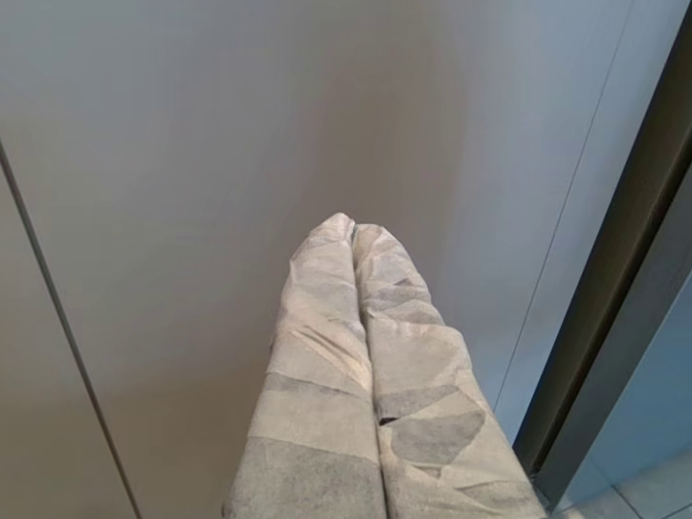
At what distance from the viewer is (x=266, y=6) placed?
0.355 m

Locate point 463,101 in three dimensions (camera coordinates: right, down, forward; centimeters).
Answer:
(8.6, -11.7, 47.3)

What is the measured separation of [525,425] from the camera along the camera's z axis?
956 mm

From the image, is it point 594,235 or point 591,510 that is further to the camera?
point 591,510

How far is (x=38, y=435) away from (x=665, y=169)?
616mm

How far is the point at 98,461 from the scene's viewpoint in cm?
52.9

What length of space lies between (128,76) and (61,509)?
41.8 centimetres

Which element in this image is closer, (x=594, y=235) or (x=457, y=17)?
(x=457, y=17)

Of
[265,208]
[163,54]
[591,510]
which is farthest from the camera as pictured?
[591,510]

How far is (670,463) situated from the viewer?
1053mm

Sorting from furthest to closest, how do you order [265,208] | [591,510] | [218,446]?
[591,510] → [218,446] → [265,208]

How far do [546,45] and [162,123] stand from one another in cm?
29.1

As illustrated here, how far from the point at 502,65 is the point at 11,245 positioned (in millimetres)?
358

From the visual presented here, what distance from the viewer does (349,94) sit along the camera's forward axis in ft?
1.376

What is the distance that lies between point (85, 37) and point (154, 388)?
29.2cm

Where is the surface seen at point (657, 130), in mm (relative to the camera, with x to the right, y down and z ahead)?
(296, -123, 624)

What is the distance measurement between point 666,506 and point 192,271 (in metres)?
0.907

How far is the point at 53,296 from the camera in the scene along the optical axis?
407 millimetres

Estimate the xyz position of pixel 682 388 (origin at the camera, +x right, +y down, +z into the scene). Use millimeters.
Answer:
(438, 169, 844)

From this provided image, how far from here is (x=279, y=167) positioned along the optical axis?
1.402 ft

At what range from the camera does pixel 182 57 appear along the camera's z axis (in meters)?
0.348

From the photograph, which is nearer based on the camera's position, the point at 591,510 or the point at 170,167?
the point at 170,167

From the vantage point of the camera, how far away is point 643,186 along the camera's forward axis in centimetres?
65.5
